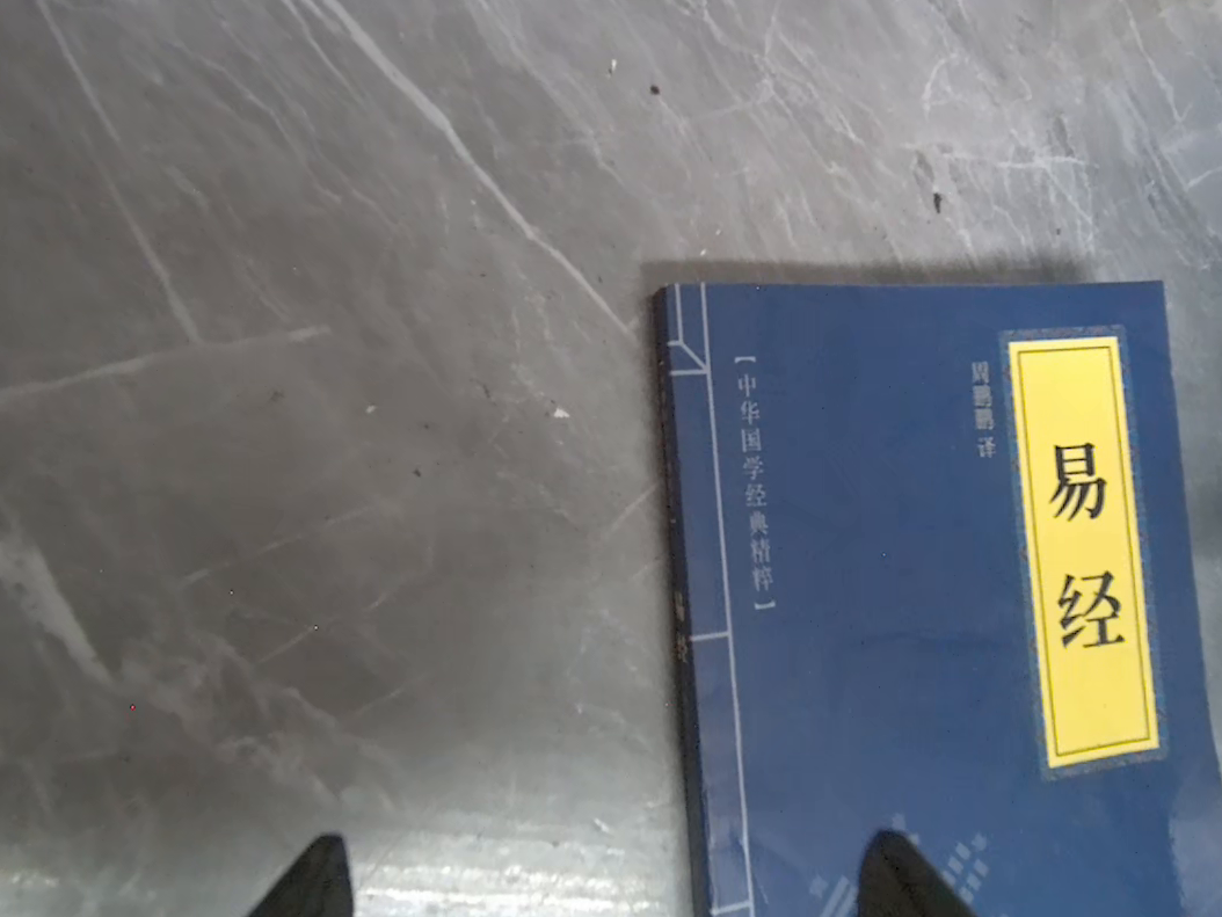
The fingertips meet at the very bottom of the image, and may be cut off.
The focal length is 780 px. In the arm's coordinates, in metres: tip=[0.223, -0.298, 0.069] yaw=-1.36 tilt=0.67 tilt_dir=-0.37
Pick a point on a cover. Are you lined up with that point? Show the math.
Cover: at (929, 499)
Spot straight below the gripper: (483, 752)
Error right in the picture ≈ 0.097 m
Error up in the picture ≈ 0.044 m
Picture right, in the arm's axes = (cos(yaw), sin(yaw)) = (cos(-1.36), sin(-1.36)) = (0.209, -0.978)
Picture up, in the arm's axes = (-sin(yaw), cos(yaw)) = (0.978, 0.209)
Move = error right · picture right + error up · picture up = 0.097 · (0.209, -0.978) + 0.044 · (0.978, 0.209) = (0.063, -0.086) m
Target = tip + move = (0.223, -0.298) + (0.063, -0.086) = (0.286, -0.384) m
Length of the move = √(0.063² + (-0.086)²) = 0.107 m
Lined up (within 0.02 m)? 0.107 ≥ 0.02, so no
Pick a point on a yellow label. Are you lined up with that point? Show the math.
Yellow label: at (1068, 378)
Spot straight below the gripper: (483, 752)
Error right in the picture ≈ 0.137 m
Error up in the picture ≈ 0.070 m
Picture right, in the arm's axes = (cos(yaw), sin(yaw)) = (cos(-1.36), sin(-1.36)) = (0.209, -0.978)
Picture up, in the arm's axes = (-sin(yaw), cos(yaw)) = (0.978, 0.209)
Move = error right · picture right + error up · picture up = 0.137 · (0.209, -0.978) + 0.070 · (0.978, 0.209) = (0.097, -0.119) m
Target = tip + move = (0.223, -0.298) + (0.097, -0.119) = (0.320, -0.417) m
Length of the move = √(0.097² + (-0.119)²) = 0.154 m
Lined up (within 0.02 m)? 0.154 ≥ 0.02, so no
